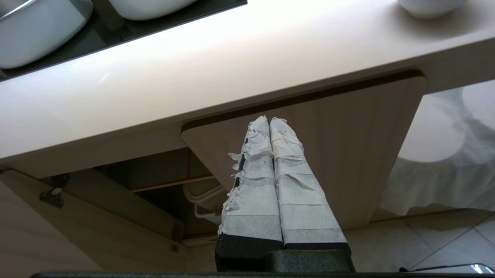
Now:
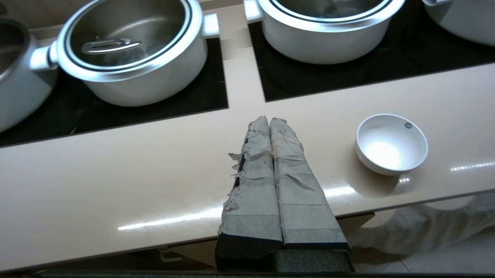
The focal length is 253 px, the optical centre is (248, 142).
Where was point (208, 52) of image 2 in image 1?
out of view
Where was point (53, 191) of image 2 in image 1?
[78, 90]
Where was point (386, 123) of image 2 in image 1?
out of view
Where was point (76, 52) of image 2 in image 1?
out of view
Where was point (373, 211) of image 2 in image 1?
[422, 63]
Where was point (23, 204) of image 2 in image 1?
[53, 103]
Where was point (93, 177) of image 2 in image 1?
[113, 75]
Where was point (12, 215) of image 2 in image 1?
[43, 111]
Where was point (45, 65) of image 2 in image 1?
out of view
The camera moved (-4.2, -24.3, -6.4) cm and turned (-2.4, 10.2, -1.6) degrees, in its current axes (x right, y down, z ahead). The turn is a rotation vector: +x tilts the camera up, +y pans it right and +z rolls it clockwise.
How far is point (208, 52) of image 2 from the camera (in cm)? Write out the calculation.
Match in image 1: out of view, so can't triangulate
Depth by eye ≈ 69.6 cm
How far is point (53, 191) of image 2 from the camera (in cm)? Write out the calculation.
Match in image 1: (78, 90)
Lens distortion: small
With the camera's turn undone = (78, 90) rotated by (2.4, -10.2, 1.6) degrees = (2, 64)
Parallax in y = 64 − 191 = -127 px
Pixels from centre = 64 − 142 = -78 px
Depth = (focal length × move down − pixels from centre × move ahead) / parallax = (253 × (-24.3) − (-78) × (-6.4)) / (-127) = (-6147.9 − 499.2) / (-127) = -6647.1 / (-127) = 52.3 cm
